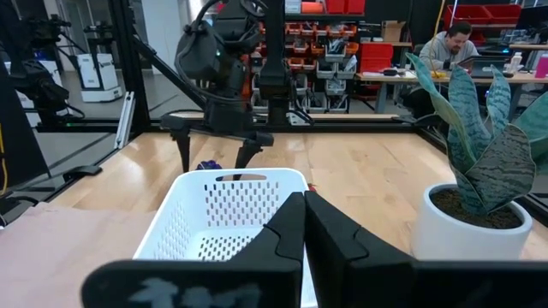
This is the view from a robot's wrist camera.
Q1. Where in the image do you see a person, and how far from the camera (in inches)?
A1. [449, 43], 94.9 inches

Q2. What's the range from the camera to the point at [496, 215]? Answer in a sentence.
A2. I'd say 11.1 inches.

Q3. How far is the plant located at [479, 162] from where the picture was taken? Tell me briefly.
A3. Depth: 9.6 inches.

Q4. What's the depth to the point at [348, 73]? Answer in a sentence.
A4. That's 80.7 inches.

